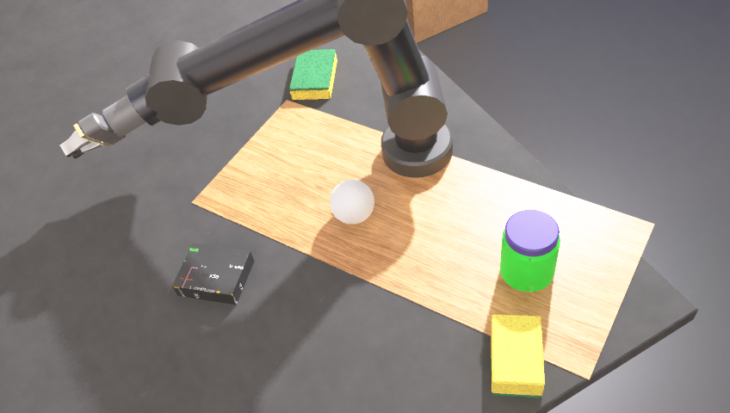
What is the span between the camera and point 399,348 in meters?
0.884

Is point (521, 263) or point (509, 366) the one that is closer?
point (509, 366)

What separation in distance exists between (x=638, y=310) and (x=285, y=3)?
0.943 m

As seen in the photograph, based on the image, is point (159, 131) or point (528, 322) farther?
point (159, 131)

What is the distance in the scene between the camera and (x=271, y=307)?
3.106 ft

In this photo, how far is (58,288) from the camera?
1.011 meters

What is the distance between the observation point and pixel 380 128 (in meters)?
1.152

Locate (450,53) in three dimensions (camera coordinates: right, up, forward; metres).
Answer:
(0.303, 0.540, 2.386)

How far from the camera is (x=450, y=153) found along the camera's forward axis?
3.510 ft

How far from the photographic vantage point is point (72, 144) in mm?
1010

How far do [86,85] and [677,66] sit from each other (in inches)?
71.56

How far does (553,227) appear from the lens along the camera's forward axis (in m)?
0.858

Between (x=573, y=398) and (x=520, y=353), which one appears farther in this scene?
(x=573, y=398)

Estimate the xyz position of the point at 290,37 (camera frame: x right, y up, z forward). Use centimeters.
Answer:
(-9.9, 22.5, 90.0)

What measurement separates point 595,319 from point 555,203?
0.653 feet

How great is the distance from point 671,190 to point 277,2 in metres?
1.205

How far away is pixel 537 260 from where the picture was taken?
0.852 m
